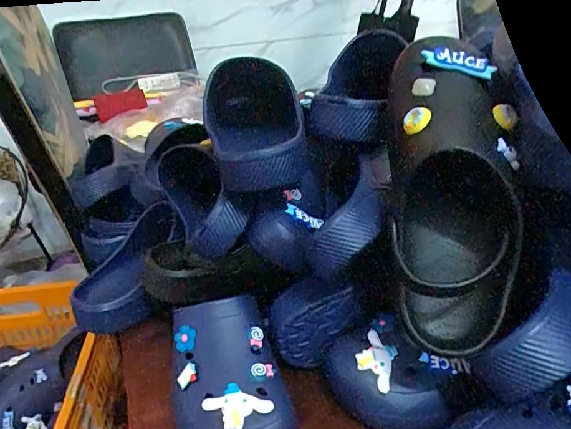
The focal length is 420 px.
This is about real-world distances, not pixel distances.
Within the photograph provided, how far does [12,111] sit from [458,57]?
58.9cm

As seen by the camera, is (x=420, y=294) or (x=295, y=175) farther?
(x=295, y=175)

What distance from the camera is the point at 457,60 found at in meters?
0.398

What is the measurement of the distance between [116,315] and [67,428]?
30.7 cm

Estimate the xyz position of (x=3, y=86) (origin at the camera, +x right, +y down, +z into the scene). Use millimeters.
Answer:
(-374, -170, 562)

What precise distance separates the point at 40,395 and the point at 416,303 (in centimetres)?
84.2

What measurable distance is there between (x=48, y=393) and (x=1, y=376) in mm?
134

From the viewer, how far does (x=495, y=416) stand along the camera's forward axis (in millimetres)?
331

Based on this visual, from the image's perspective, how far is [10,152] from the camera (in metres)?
1.463

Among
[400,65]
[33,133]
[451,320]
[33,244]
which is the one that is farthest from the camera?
[33,244]

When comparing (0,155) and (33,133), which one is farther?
(0,155)

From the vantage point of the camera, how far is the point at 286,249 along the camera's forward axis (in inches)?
18.84

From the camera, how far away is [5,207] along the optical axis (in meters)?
1.461

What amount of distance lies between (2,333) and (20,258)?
767mm

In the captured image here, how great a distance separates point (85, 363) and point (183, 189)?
0.355 metres

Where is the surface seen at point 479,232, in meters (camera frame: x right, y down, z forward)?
(0.167, 0.016, 0.366)

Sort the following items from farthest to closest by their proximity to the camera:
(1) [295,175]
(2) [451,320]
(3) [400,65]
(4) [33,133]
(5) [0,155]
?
(5) [0,155], (4) [33,133], (1) [295,175], (3) [400,65], (2) [451,320]

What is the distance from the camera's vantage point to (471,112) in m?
0.388

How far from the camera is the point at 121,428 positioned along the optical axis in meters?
0.991

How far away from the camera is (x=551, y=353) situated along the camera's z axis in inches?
12.91

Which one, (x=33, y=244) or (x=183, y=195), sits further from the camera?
(x=33, y=244)

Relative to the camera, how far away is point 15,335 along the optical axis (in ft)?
3.404

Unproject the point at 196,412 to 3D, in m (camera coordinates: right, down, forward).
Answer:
(-0.082, 0.181, 0.387)
